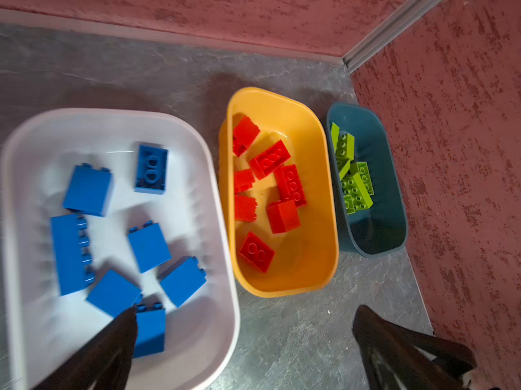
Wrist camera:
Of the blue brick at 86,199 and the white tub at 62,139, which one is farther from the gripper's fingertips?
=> The white tub.
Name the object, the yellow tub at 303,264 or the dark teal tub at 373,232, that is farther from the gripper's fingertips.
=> The dark teal tub.
